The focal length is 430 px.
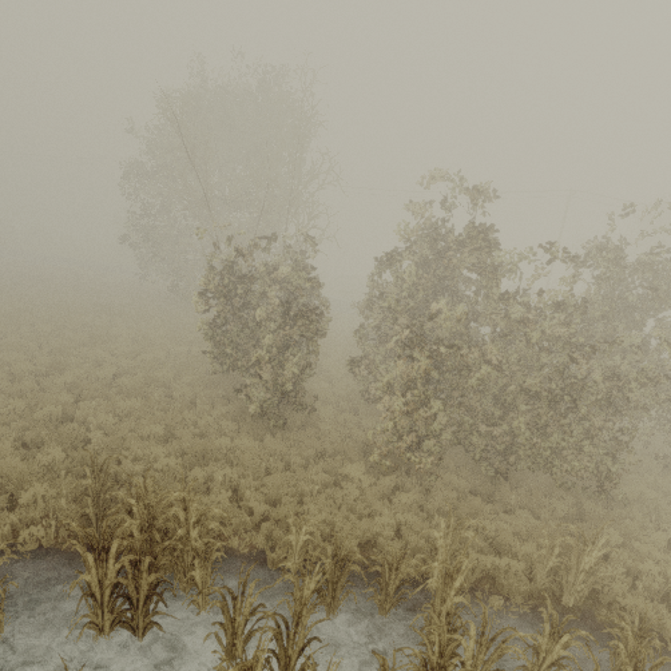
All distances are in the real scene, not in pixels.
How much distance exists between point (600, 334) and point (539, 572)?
673 centimetres

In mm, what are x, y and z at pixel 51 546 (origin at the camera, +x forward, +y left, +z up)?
(6670, 4687, -3476)

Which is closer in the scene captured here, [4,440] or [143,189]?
[4,440]

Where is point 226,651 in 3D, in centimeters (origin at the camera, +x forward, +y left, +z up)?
(516, 140, -406)

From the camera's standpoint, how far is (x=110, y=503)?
24.9 feet

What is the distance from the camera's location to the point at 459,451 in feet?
38.6

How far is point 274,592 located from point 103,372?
9709mm

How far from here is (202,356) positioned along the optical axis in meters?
16.6

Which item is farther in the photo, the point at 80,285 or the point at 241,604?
the point at 80,285

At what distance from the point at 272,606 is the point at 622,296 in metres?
12.3

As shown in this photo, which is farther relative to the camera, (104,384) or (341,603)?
(104,384)

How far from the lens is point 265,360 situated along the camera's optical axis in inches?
415

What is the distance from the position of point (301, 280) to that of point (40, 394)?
783 centimetres

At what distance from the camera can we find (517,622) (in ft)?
21.6

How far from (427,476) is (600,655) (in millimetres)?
4487

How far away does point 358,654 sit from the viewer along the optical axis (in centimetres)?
572

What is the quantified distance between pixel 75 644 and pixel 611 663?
7.27 meters

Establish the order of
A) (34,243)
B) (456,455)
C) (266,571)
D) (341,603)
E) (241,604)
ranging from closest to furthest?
(241,604), (341,603), (266,571), (456,455), (34,243)

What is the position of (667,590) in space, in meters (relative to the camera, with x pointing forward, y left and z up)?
(7.70, -6.05, -4.67)

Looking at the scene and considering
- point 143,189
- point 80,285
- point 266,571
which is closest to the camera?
point 266,571

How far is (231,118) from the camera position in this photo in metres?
23.8

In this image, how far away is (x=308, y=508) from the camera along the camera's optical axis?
336 inches
